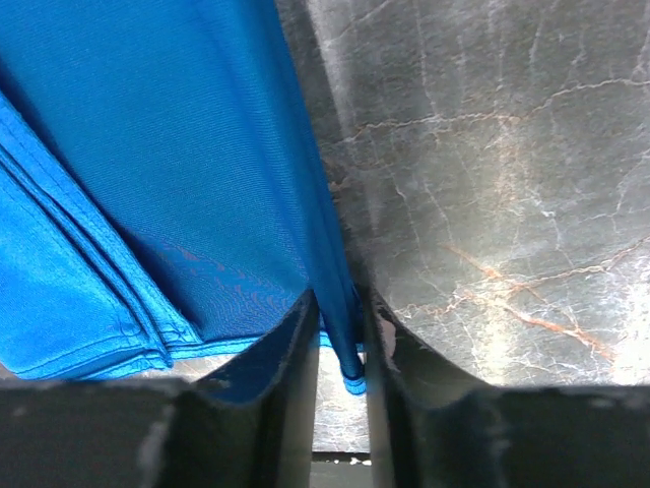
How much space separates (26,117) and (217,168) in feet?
0.176

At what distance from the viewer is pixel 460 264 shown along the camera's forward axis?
13.7 centimetres

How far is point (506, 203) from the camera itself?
0.122m

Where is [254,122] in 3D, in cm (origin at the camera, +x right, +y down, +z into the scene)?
(-1.8, -3.1, 11.4)

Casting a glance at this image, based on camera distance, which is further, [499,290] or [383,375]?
[499,290]

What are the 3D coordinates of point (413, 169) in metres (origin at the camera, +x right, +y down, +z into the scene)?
(0.025, -0.021, 0.121)

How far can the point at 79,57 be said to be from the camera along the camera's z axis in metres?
0.113

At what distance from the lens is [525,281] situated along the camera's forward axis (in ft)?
0.449

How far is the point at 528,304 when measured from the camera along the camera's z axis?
0.467 ft

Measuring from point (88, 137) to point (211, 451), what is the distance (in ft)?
0.377

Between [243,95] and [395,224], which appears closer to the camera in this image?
[243,95]

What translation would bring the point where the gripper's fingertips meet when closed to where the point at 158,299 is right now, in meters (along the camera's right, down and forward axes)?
(-0.063, 0.000, 0.008)

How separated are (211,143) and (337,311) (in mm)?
62

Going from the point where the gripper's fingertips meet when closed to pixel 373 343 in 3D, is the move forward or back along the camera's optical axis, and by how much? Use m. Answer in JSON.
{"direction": "back", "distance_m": 0.049}

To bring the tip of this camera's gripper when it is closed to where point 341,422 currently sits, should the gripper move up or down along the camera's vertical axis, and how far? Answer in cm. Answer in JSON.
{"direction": "down", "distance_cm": 6.1}

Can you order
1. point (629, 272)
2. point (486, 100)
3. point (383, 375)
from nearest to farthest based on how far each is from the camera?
point (383, 375), point (486, 100), point (629, 272)

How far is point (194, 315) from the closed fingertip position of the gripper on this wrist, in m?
0.055

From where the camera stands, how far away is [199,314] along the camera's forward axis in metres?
0.162

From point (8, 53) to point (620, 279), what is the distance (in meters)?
0.182

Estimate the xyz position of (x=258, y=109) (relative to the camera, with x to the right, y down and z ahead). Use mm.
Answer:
(-16, -33, 110)

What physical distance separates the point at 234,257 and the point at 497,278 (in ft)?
0.279

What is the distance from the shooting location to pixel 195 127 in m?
0.120

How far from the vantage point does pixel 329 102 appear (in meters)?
0.113

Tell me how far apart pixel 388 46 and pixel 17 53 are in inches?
3.68

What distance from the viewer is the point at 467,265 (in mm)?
137

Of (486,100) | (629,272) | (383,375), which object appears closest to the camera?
(383,375)

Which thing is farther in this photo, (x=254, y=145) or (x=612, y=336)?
(x=612, y=336)
